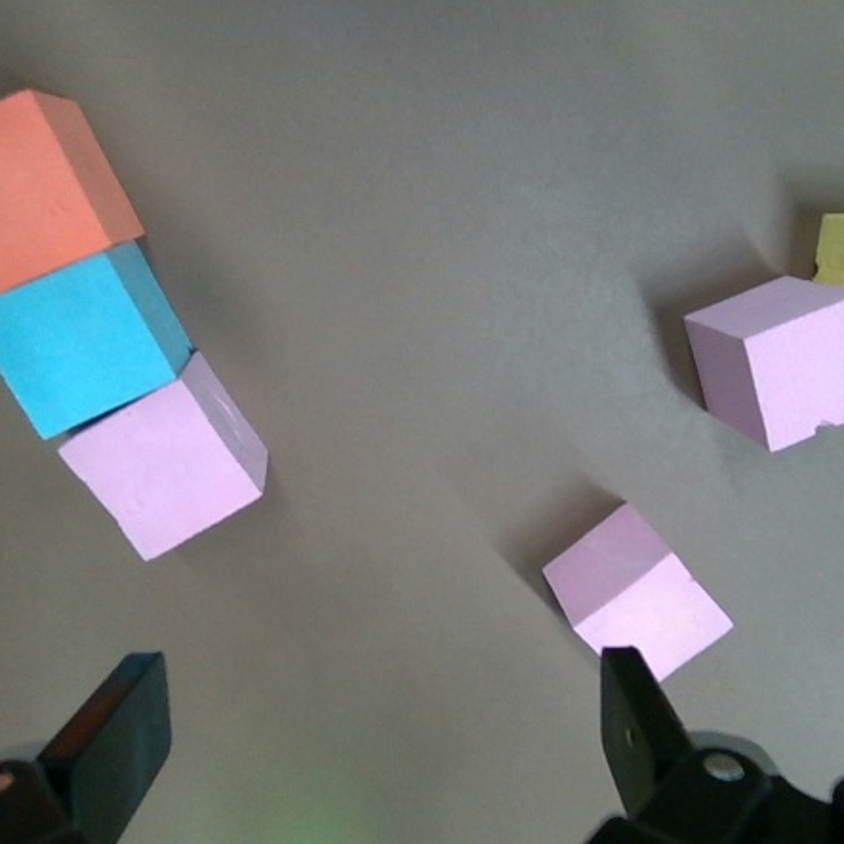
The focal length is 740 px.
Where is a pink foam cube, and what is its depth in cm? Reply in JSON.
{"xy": [627, 595], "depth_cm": 36.0}
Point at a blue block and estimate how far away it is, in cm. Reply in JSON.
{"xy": [80, 340], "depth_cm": 29.3}
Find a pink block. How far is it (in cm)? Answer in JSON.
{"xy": [174, 462], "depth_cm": 30.9}
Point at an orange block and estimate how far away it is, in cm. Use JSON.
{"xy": [18, 195], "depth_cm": 27.7}
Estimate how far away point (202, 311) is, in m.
0.35
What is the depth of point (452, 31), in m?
0.33
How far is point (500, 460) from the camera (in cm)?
39.3
